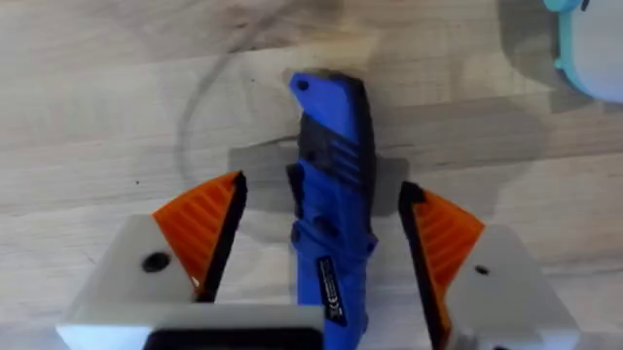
[request] Please report the distance between the lens and the point at x=137, y=74. A rough figure will do. Reply in plain English.
[reply] Roughly 23 centimeters from the viewpoint.
[request] What's the camera depth reading for the point at x=20, y=66? A rough figure will do. Reply in plain English.
[reply] 23 centimeters from the camera.
[request] The point at x=2, y=86 — depth? A rough figure will do. Reply in plain English.
[reply] The depth is 24 centimeters.
